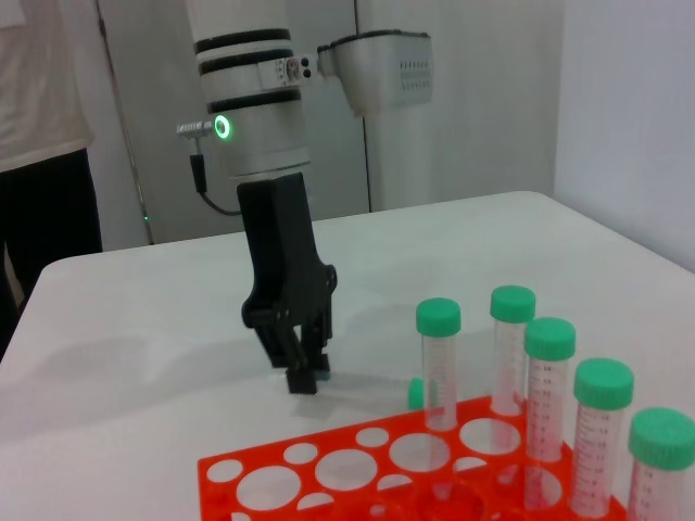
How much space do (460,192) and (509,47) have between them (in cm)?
35.3

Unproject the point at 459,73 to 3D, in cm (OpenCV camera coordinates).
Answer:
(20.1, -36.2, 126.3)

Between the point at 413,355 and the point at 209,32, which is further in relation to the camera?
the point at 413,355

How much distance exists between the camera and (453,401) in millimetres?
274

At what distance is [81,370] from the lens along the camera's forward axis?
0.514 metres

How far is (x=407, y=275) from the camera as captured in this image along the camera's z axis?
64.8 centimetres

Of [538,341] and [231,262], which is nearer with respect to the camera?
[538,341]

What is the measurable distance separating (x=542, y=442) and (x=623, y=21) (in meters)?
0.575

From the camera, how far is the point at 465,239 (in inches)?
28.70

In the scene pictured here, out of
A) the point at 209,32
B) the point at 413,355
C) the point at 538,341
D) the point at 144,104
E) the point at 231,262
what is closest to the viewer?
the point at 538,341

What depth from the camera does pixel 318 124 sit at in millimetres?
2092

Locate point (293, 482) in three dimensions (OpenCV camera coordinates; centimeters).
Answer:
(-3.6, 12.9, 38.7)

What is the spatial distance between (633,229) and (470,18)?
0.621m

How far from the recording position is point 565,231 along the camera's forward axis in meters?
0.738

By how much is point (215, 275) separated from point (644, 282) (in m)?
0.412

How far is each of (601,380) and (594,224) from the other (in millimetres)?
578

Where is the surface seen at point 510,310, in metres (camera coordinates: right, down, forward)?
(0.063, 0.019, 0.264)

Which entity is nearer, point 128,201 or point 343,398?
point 343,398

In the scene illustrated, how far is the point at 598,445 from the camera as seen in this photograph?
227 mm

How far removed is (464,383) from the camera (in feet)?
1.553

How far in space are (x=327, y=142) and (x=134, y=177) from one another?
61.0 cm

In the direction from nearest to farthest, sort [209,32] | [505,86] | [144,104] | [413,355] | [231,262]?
[209,32] → [413,355] → [231,262] → [505,86] → [144,104]

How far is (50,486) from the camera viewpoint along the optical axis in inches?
15.52
